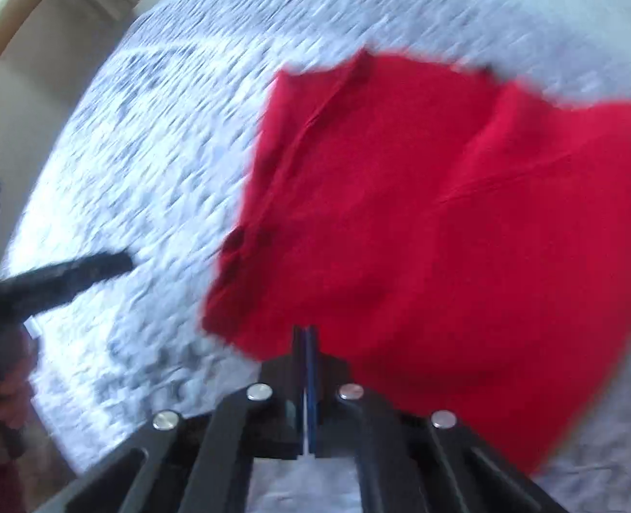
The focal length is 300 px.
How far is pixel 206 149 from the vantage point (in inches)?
10.21

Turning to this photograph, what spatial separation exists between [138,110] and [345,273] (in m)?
0.361

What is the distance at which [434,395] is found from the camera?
0.512 ft

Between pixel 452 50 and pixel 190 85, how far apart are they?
0.290m

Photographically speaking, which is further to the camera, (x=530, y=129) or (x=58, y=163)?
(x=58, y=163)

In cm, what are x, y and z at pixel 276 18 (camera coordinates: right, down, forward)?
(-4.4, -29.2, 27.6)

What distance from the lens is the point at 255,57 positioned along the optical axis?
26.8 centimetres

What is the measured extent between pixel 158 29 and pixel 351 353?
2.002 ft

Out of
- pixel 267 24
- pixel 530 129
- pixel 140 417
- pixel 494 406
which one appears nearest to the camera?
pixel 494 406

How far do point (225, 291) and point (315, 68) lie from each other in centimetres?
21.5

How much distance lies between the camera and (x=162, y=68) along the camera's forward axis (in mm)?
326

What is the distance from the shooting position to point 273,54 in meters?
0.262

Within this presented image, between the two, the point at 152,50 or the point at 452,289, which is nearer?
the point at 452,289

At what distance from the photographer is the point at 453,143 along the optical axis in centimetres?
18.3

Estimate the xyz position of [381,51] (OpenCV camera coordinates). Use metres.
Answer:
(0.063, -0.192, 0.225)

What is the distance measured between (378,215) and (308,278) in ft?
0.204

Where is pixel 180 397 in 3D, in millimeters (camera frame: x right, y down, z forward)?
(-113, 118, 211)

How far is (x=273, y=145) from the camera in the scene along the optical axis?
224 mm

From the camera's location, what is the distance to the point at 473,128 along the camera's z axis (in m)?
0.181

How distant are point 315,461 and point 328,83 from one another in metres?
0.295

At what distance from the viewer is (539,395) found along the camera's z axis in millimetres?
132

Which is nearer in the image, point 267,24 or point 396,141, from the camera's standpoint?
point 396,141

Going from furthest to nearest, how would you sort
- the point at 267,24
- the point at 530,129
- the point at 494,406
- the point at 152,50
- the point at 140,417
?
the point at 152,50, the point at 267,24, the point at 140,417, the point at 530,129, the point at 494,406
